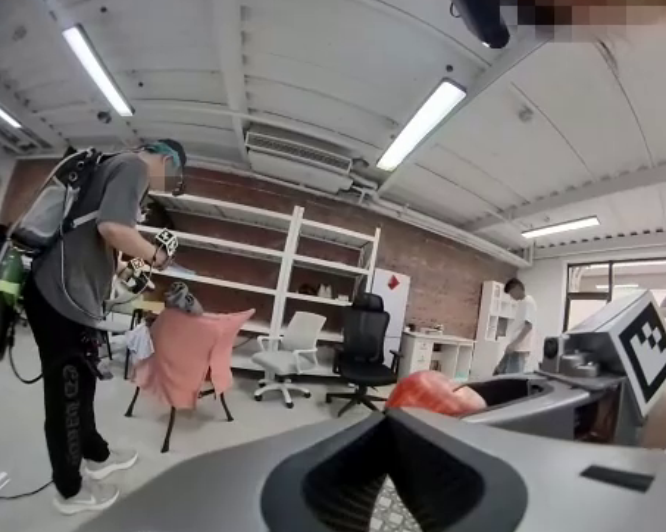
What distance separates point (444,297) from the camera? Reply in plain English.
3.48 metres or so.

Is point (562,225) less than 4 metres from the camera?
Yes

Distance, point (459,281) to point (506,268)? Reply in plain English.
It's about 1.56 metres.

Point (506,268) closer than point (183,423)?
No

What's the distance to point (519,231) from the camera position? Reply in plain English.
Depth: 2.96 metres.

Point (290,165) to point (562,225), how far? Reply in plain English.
3.63 metres or so.

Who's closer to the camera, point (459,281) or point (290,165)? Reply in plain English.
Point (290,165), by the look of it.

